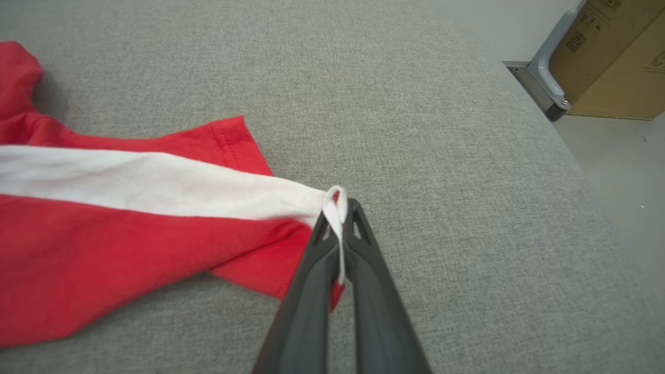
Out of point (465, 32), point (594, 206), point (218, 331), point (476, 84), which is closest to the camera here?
point (218, 331)

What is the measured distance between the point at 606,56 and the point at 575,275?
87.4 centimetres

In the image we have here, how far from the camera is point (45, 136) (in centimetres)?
12.8

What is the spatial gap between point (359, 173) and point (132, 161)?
0.117 meters

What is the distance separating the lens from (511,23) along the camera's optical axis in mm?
685

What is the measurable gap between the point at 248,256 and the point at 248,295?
0.017 meters

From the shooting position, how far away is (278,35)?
0.212 meters

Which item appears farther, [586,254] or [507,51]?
[507,51]

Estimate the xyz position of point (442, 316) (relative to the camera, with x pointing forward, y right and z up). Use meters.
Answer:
(0.117, 0.051, -0.060)

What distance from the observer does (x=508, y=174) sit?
0.533 feet

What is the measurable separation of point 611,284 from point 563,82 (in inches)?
36.20

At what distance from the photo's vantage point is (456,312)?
118 millimetres

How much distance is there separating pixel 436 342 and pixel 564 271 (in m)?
0.086

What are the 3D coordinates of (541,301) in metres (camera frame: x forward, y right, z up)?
(0.124, 0.104, -0.058)

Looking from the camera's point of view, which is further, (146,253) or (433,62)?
(433,62)

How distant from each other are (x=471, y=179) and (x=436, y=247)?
5.3 cm

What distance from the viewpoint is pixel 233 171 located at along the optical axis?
0.430ft

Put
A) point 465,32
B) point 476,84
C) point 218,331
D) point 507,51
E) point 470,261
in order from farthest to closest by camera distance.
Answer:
point 507,51 → point 465,32 → point 476,84 → point 470,261 → point 218,331

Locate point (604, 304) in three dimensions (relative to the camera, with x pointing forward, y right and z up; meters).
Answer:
(0.128, 0.144, -0.063)

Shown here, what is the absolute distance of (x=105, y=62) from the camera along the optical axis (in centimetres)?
17.4

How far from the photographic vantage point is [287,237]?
0.411 ft

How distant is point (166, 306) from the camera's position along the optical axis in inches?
4.22

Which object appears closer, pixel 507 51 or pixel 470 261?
pixel 470 261
